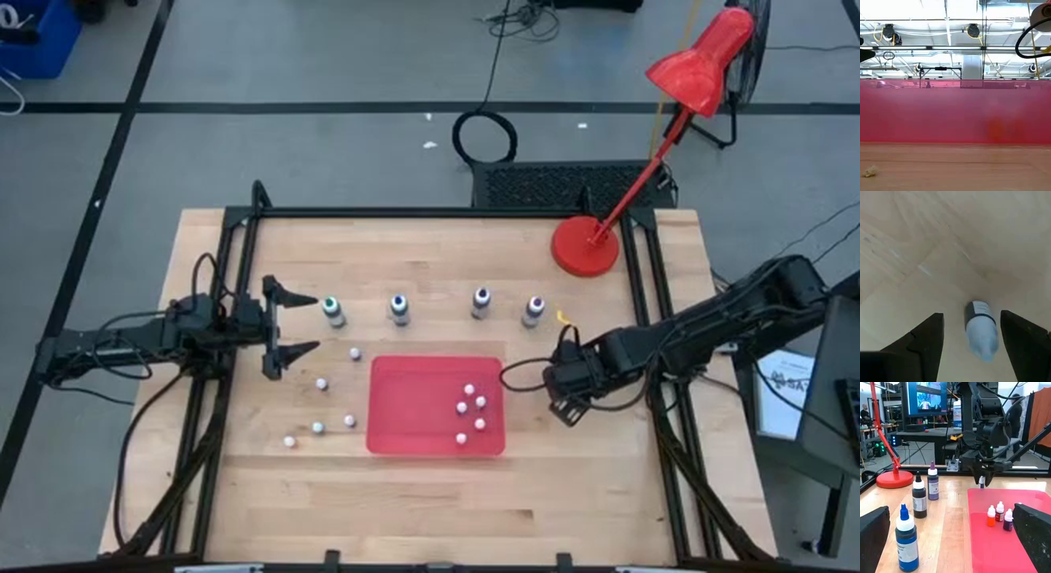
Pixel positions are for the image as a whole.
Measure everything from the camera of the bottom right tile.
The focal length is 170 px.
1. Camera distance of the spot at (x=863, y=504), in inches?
Approximately 19.4 in.
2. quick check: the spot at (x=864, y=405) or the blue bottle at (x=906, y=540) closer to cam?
Going with the blue bottle at (x=906, y=540).
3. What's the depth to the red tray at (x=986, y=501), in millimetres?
Somewhere near 540 mm.
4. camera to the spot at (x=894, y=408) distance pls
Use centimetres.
About 424.4 cm from the camera.
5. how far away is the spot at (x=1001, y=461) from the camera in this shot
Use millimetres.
About 527 mm.
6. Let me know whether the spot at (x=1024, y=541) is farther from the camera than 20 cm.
no
